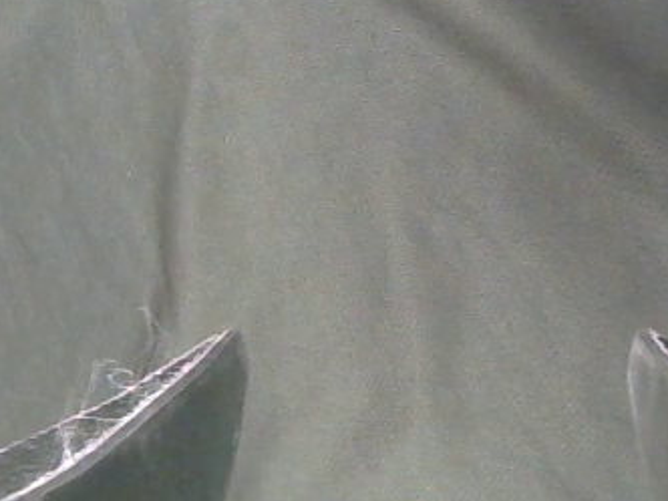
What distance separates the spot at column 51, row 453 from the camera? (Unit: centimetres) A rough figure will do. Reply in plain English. Looks like 10 cm.
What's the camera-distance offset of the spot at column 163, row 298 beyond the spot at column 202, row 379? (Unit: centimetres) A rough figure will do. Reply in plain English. That's about 14 cm.
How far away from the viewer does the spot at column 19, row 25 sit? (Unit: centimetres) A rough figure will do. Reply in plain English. Estimated at 27 cm.
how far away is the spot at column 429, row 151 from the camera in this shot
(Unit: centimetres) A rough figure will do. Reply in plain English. It's 22 cm away.
